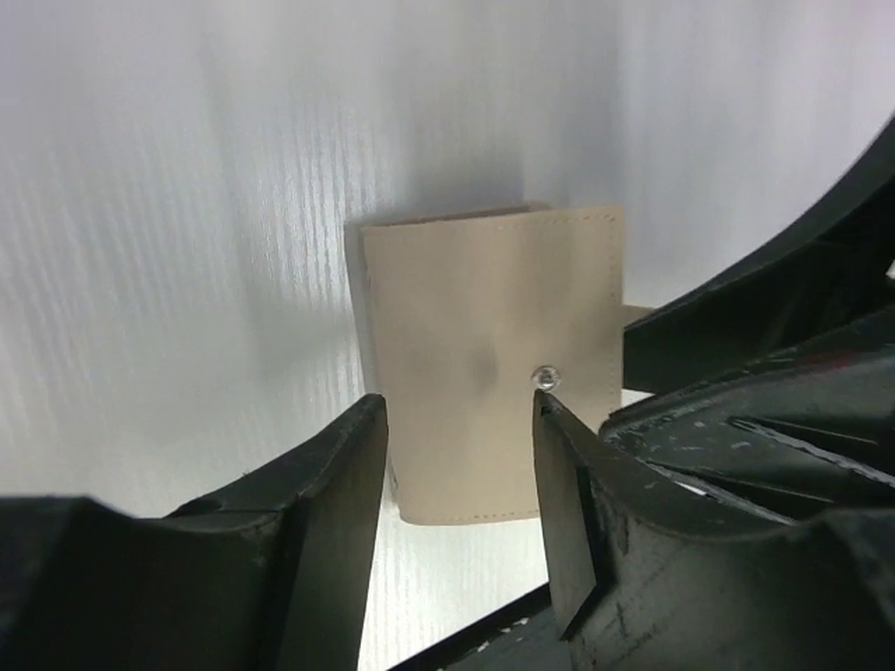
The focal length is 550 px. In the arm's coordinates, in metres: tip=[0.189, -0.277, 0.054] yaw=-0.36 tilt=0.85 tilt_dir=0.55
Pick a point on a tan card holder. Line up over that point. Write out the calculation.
Tan card holder: at (485, 297)
Where the gripper would land: (409, 381)
Error right in the image ≈ 0.019 m
Error up in the image ≈ 0.026 m
Image right, in the arm's axes = (cos(yaw), sin(yaw)) = (cos(-0.36), sin(-0.36)) = (0.936, -0.352)
Image up, in the arm's axes = (-sin(yaw), cos(yaw)) = (0.352, 0.936)
Move = error right · image right + error up · image up = 0.019 · (0.936, -0.352) + 0.026 · (0.352, 0.936) = (0.027, 0.018) m
Target = tip + move = (0.189, -0.277) + (0.027, 0.018) = (0.216, -0.259) m
Length of the move = √(0.027² + 0.018²) = 0.032 m
Lined up before moving (within 0.02 m)? 0.032 ≥ 0.02, so no
